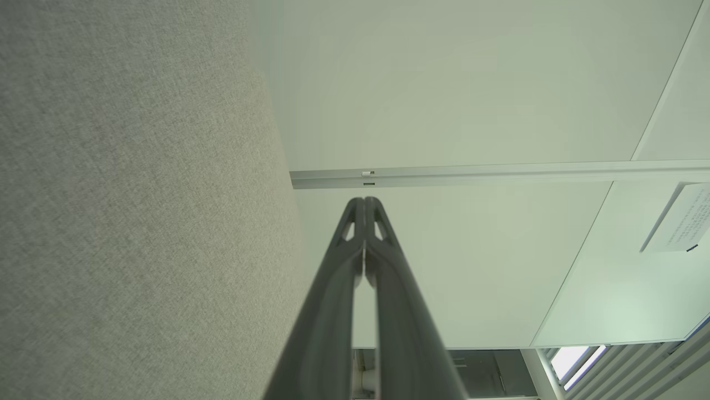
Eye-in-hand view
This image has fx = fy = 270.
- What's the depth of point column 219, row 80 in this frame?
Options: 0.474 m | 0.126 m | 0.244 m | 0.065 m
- 0.244 m
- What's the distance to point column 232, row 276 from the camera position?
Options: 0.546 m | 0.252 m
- 0.252 m
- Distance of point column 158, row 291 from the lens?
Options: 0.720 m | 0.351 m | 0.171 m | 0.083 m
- 0.171 m
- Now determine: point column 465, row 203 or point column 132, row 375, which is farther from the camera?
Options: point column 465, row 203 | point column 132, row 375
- point column 465, row 203
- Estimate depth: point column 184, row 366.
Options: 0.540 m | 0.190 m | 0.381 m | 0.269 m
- 0.190 m
